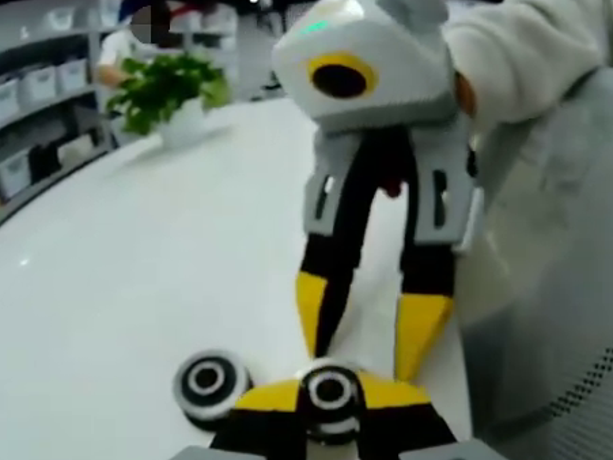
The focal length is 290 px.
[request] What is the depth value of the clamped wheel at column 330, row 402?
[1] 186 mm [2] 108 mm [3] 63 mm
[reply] 2
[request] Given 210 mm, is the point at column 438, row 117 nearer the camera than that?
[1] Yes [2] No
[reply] 1
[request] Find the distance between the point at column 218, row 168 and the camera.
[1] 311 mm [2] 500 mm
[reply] 2
